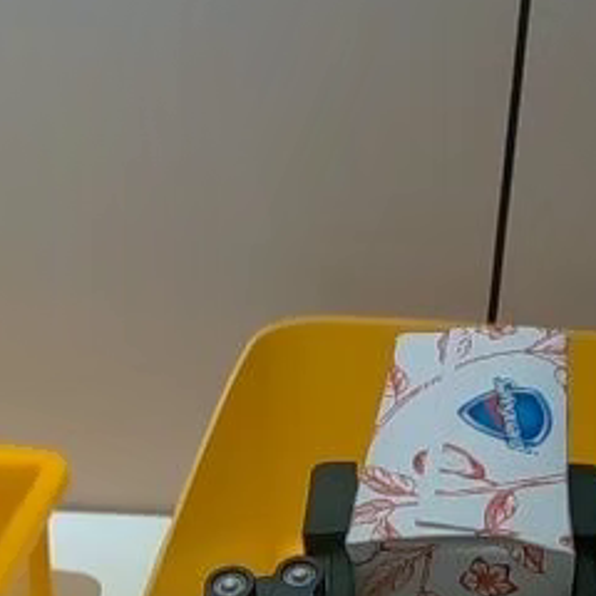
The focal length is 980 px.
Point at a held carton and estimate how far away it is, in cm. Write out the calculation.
Position in the image: (468, 495)
Edge pixels: (350, 518), (569, 512)
Size in the image = sqrt((569 - 350)**2 + (518 - 512)**2) = 219 px
Actual size ~ 3.4 cm
Depth = focal length * actual size / size in the image = 980 * 3.4 / 219 = 15.2 cm
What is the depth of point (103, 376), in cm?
45.7
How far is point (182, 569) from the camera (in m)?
0.280
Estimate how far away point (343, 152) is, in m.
0.416
